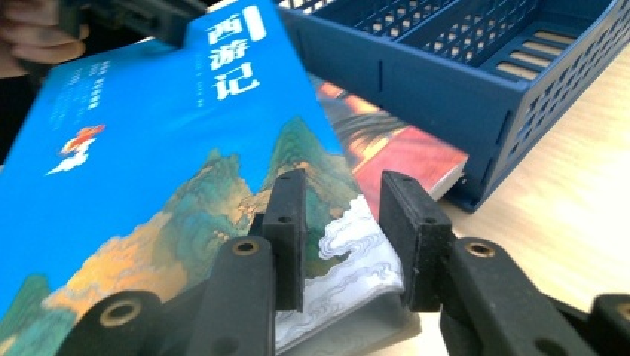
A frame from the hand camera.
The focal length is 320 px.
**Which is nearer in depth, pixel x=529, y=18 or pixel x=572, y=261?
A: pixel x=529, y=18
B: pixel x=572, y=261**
B

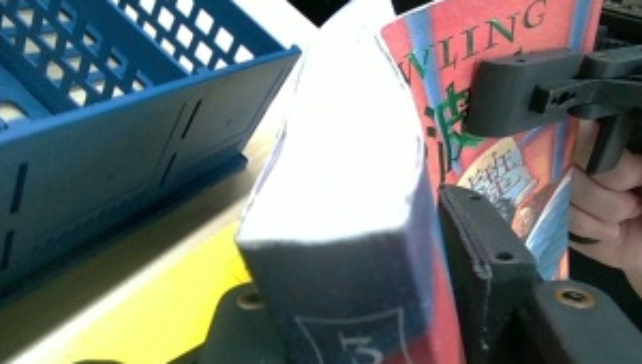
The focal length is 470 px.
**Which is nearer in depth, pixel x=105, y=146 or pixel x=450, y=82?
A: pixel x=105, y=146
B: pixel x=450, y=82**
B

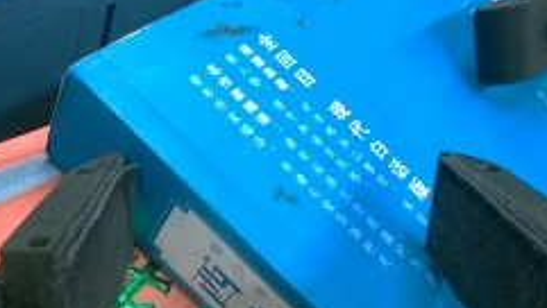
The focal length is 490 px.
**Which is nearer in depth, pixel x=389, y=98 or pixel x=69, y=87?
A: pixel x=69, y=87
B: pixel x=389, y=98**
A

